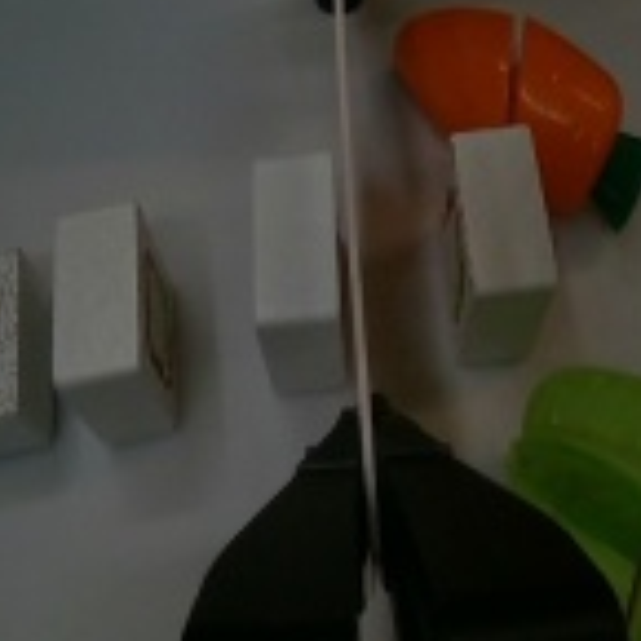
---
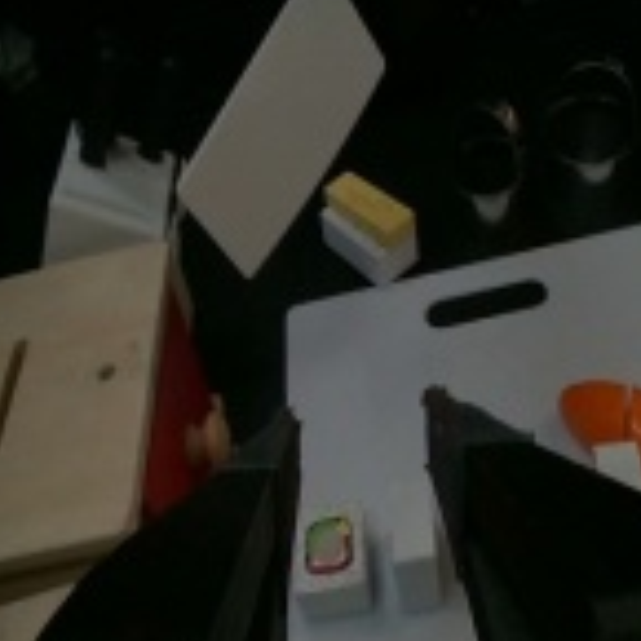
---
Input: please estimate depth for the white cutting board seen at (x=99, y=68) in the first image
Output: 0.277 m
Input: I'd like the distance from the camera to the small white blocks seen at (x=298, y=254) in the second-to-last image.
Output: 0.201 m
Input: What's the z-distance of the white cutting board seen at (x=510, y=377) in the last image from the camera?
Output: 0.444 m
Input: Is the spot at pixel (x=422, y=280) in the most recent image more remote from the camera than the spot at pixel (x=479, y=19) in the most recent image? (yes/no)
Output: no
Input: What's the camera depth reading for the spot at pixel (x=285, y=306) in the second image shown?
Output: 0.532 m
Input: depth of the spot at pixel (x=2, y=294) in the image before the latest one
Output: 0.217 m
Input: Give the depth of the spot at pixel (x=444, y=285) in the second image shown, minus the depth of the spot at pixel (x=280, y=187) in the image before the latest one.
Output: 0.296 m
